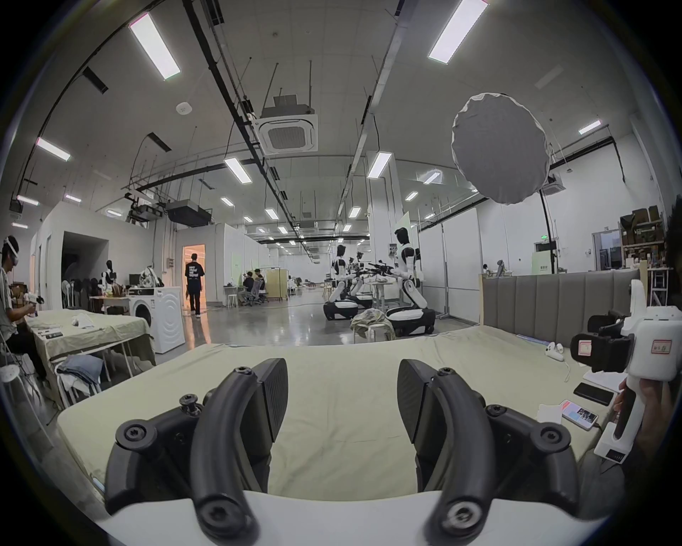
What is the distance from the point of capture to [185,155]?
452.7 centimetres

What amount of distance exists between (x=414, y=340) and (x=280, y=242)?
309.89 inches

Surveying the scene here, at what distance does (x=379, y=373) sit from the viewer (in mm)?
747

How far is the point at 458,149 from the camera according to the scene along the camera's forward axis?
123.7 centimetres

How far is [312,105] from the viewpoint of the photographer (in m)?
3.896

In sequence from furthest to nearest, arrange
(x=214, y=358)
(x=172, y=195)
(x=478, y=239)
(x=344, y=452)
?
(x=172, y=195) > (x=478, y=239) > (x=214, y=358) > (x=344, y=452)

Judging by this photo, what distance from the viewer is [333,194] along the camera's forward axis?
894.9cm

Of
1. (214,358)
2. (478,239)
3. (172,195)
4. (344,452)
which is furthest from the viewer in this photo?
(172,195)

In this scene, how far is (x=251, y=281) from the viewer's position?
22.545ft

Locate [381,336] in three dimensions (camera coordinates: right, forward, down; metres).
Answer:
(0.355, 1.697, 0.547)

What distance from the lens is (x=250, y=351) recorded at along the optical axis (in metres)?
1.042

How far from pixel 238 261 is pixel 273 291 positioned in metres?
1.937

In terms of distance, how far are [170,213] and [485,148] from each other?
780.1cm

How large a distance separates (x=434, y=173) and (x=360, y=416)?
9124mm

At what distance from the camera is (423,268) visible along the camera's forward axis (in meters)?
4.385

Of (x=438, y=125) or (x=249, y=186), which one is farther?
(x=249, y=186)

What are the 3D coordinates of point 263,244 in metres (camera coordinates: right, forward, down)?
(-3.295, 8.119, -1.267)

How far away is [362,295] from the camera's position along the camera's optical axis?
561.1 cm

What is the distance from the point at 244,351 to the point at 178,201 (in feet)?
21.772

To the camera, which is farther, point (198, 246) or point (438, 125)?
point (198, 246)

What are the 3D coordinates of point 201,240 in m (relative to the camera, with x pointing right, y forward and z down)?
(-5.300, 6.417, -1.266)

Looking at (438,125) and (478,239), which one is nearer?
(478,239)

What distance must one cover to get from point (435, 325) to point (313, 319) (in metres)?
2.643
